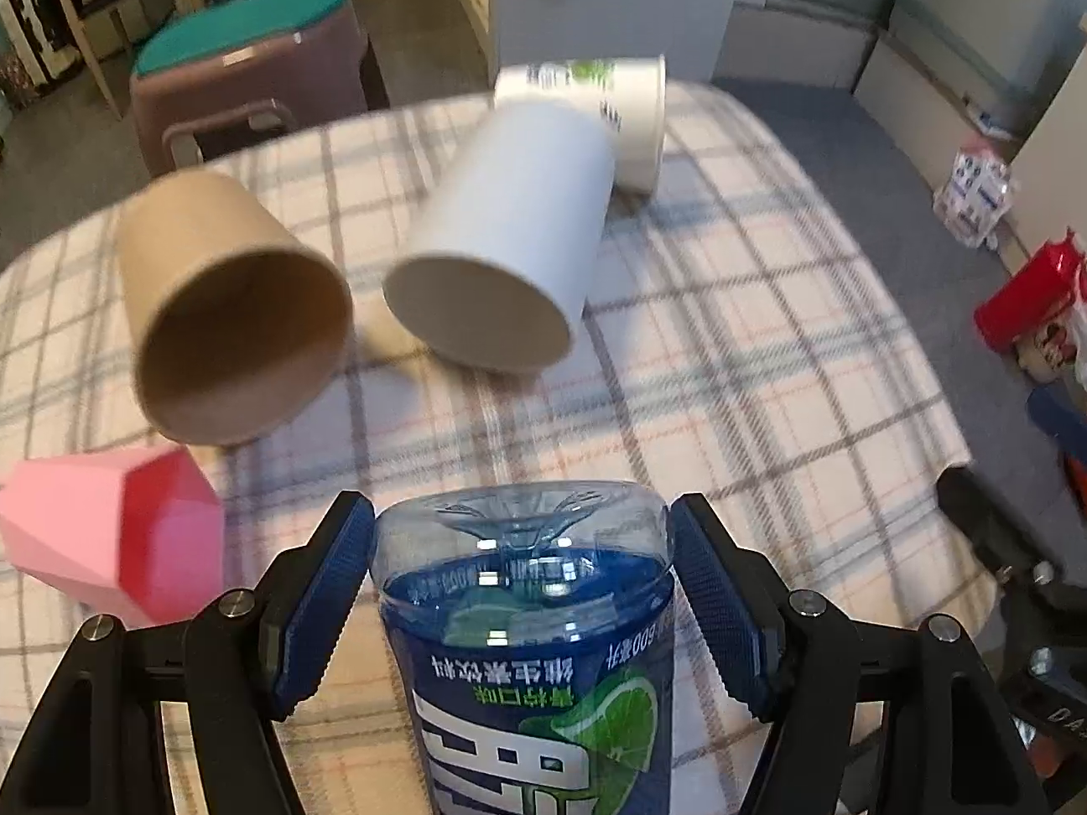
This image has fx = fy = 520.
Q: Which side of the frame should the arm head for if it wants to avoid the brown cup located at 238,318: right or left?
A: right
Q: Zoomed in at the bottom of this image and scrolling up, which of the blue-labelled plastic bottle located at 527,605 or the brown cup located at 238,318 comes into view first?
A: the blue-labelled plastic bottle
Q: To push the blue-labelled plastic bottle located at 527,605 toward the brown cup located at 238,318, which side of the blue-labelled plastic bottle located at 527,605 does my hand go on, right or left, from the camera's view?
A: right
